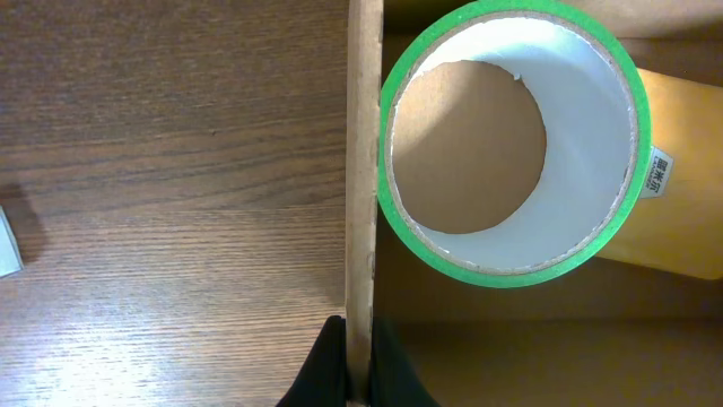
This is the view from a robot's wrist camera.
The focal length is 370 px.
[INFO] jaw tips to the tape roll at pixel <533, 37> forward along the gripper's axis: 0.058 m.
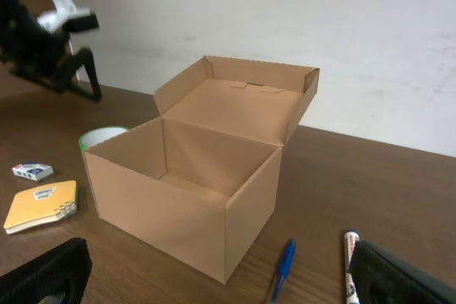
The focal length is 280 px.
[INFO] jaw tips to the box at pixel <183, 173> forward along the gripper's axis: 0.311 m.
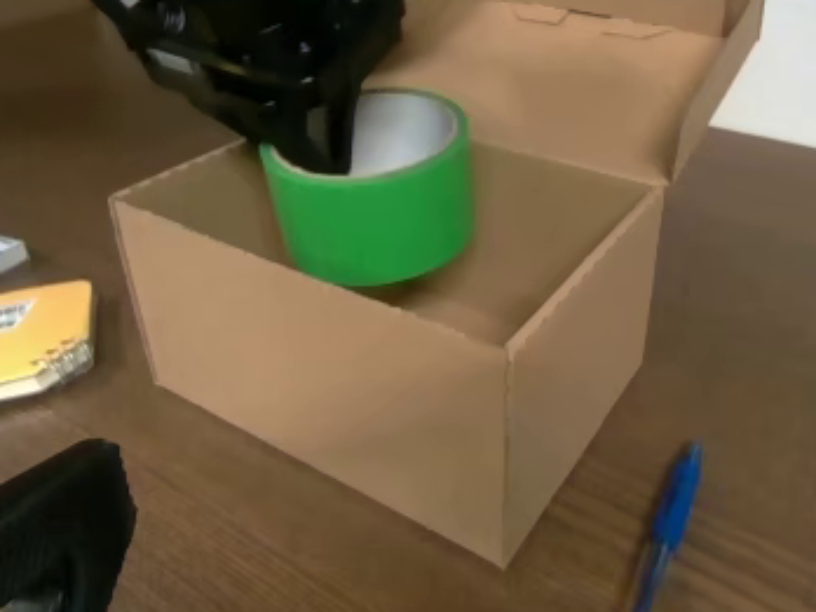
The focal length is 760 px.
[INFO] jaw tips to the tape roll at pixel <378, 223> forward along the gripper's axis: 0.201 m.
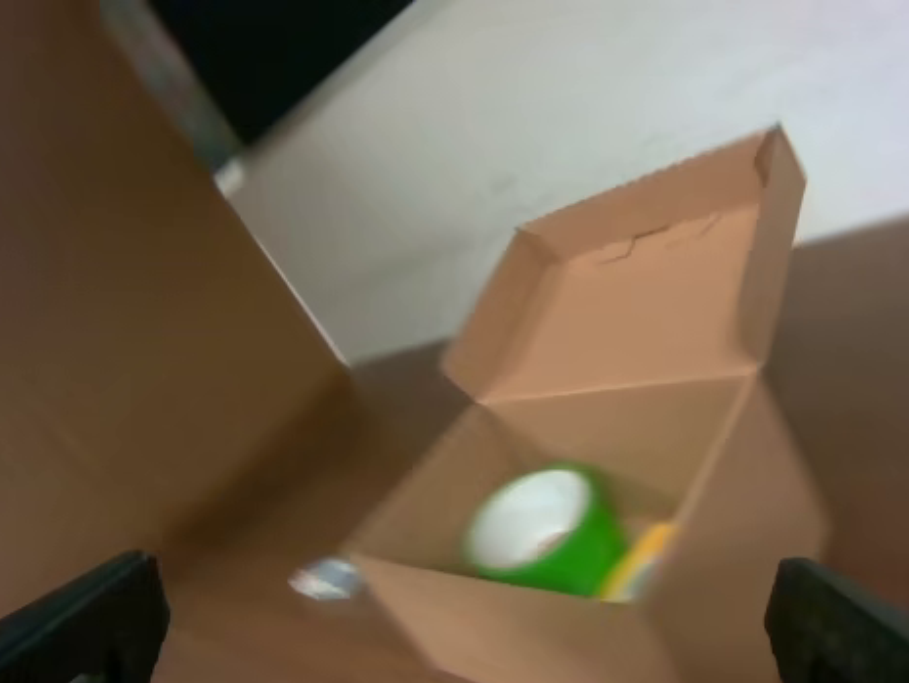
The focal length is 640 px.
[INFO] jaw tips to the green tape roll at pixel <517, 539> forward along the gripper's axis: 0.249 m.
